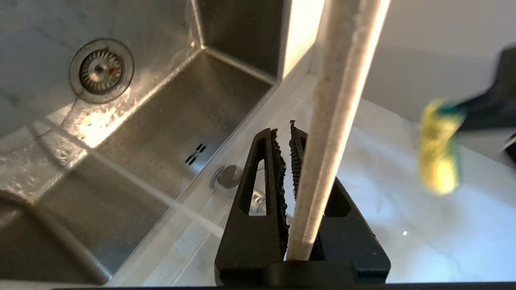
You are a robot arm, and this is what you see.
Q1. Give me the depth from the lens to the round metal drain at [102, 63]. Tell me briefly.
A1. Its depth is about 43 centimetres.

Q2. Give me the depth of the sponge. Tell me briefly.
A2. Its depth is about 21 centimetres.

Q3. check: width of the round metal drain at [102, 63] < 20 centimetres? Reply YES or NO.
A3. YES.

